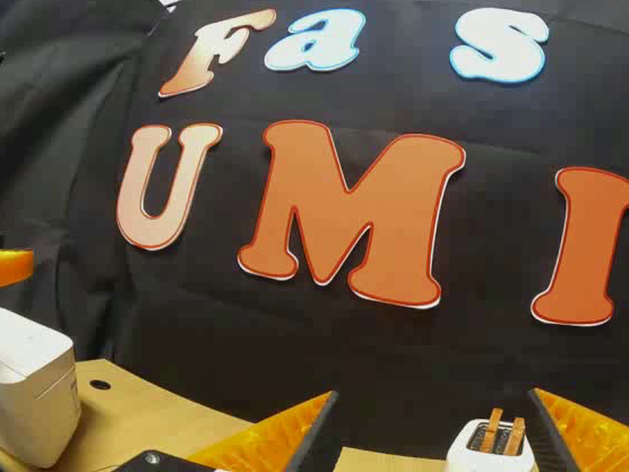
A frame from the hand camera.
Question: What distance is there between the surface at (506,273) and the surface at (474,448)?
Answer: 311 mm

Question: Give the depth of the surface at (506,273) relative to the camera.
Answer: 498 mm

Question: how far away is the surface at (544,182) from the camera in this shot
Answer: 486 mm

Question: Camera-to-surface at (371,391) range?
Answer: 567 mm

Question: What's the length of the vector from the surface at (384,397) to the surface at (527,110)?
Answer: 621 mm

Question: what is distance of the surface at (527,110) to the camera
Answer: 508 mm

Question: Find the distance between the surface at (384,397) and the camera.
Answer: 560 mm

